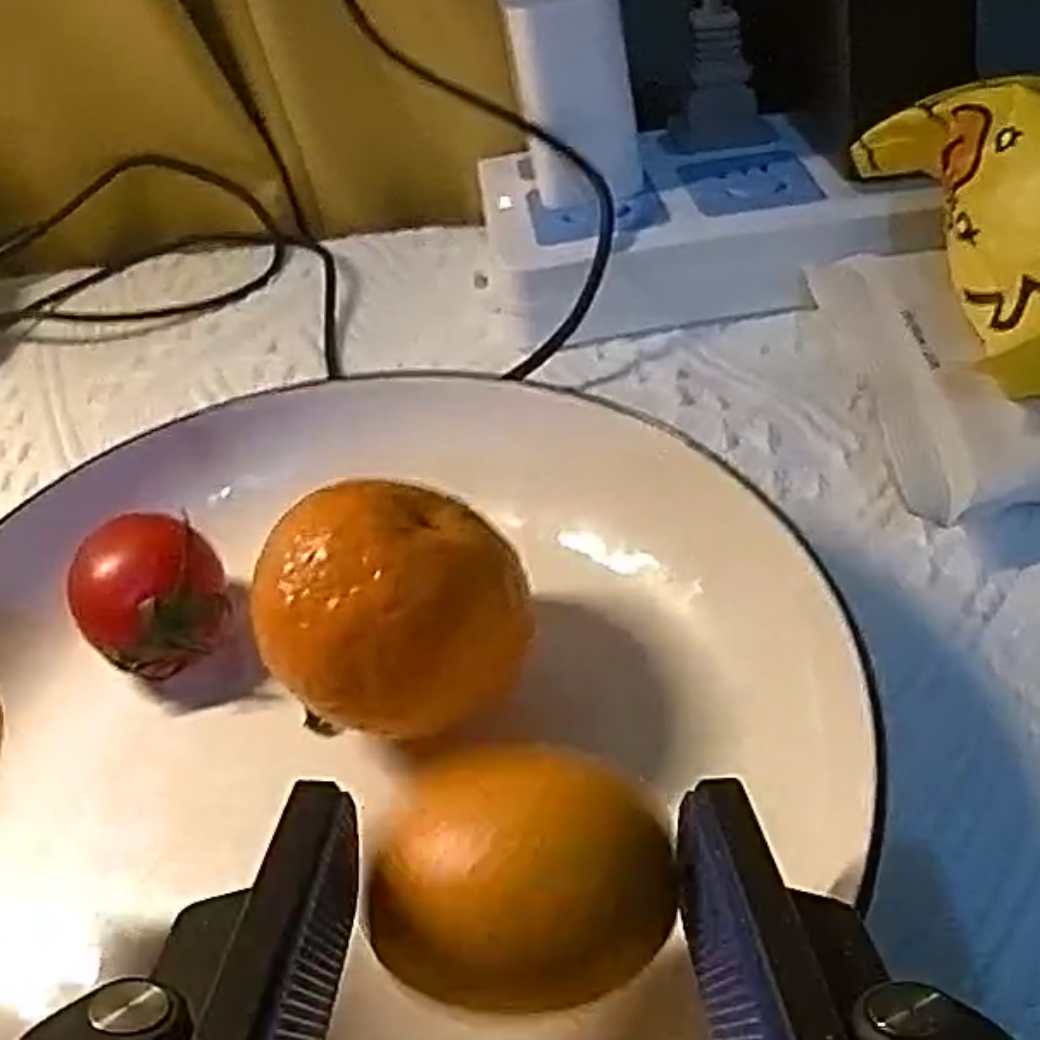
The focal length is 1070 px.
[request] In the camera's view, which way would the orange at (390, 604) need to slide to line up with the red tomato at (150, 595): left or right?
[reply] left
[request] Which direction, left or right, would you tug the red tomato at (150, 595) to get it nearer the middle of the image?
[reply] right
